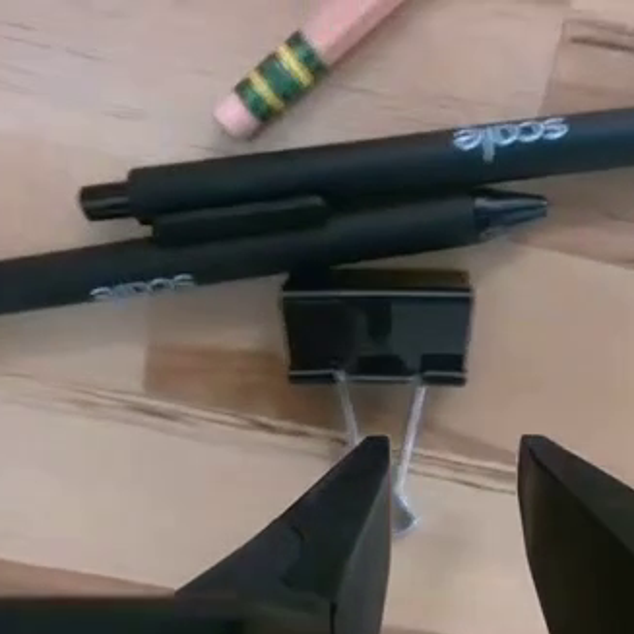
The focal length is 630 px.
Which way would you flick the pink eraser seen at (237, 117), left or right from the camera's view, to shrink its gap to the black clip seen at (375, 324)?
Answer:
Right.
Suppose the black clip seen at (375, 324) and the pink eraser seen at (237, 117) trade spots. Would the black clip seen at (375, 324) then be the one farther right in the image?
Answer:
No.
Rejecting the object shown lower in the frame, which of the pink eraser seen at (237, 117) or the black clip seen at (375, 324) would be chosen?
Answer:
The pink eraser.
